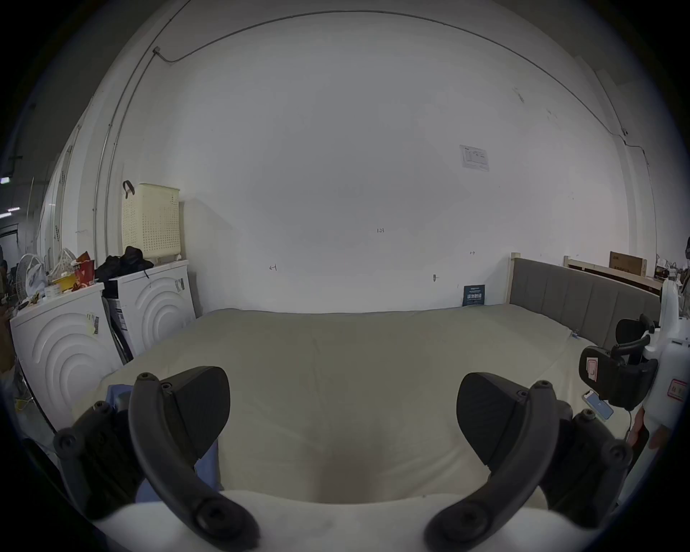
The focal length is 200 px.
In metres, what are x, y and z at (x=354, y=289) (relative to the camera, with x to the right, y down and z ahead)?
(0.052, 0.075, 1.177)

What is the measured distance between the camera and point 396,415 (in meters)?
0.410

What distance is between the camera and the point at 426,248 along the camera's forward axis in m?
1.129

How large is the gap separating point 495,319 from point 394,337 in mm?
584

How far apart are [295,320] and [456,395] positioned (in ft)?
2.704

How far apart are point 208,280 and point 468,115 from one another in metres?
2.133

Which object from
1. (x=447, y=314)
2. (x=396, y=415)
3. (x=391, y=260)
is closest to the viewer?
(x=396, y=415)

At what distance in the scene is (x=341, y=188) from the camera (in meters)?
1.077

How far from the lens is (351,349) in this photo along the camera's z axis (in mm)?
736

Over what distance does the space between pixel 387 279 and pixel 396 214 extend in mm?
373

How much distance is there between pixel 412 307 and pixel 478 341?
1.701 feet

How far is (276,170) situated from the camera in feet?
3.477

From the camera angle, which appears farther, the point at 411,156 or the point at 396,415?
the point at 411,156

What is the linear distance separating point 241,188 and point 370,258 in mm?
903

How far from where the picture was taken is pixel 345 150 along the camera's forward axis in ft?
3.388

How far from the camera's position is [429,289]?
1.172 m

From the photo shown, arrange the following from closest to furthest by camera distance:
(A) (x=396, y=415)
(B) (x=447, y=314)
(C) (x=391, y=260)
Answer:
(A) (x=396, y=415), (B) (x=447, y=314), (C) (x=391, y=260)

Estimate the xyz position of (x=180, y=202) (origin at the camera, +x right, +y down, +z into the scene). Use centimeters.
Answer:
(-118.4, -53.6, 109.1)

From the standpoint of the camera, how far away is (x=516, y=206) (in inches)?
41.37

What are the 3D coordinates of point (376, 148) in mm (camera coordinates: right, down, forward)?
(182, -743, 1027)

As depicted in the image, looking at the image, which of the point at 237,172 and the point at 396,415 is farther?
the point at 237,172

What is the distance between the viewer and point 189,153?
102.0 cm

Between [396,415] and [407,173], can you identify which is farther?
[407,173]
